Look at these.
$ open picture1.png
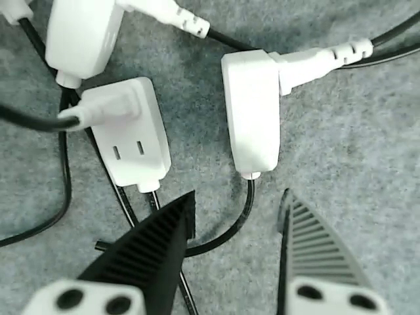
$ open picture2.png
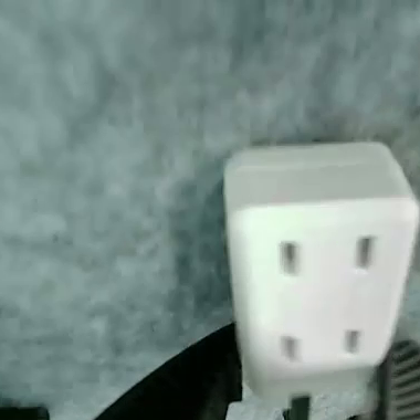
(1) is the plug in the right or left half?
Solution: right
